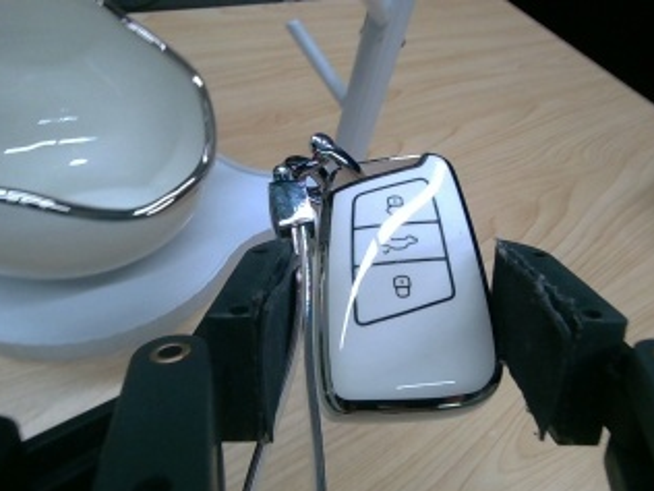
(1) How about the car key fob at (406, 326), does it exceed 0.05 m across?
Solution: no
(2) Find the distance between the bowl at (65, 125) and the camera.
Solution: Roughly 0.237 m.
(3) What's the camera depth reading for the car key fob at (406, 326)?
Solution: Somewhere near 0.093 m.
